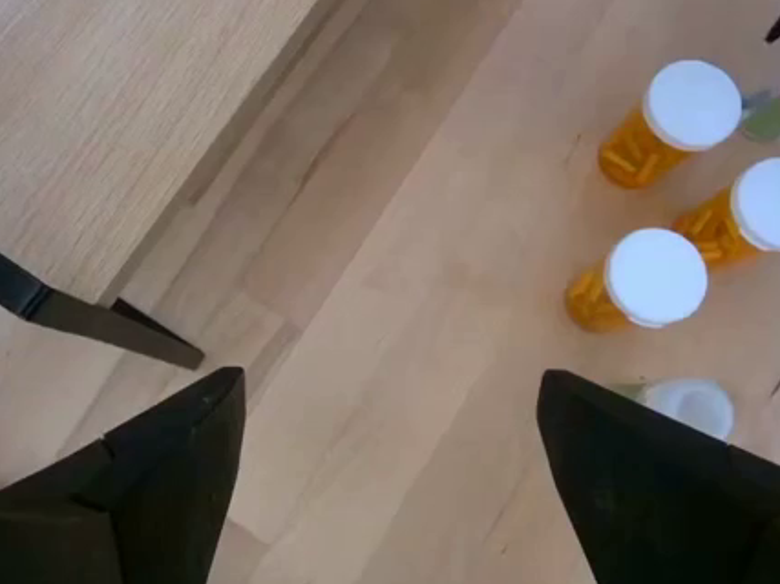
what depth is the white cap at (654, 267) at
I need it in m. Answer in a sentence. Relative to the camera, the white cap at (654, 267) sits at a depth of 0.262 m.
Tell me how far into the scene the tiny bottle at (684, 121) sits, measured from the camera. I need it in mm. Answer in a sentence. The tiny bottle at (684, 121) has a depth from the camera of 274 mm.
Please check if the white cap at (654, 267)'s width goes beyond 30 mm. Yes.
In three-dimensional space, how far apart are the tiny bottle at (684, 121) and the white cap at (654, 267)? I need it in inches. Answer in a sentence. Between the tiny bottle at (684, 121) and the white cap at (654, 267), the distance is 2.9 in.
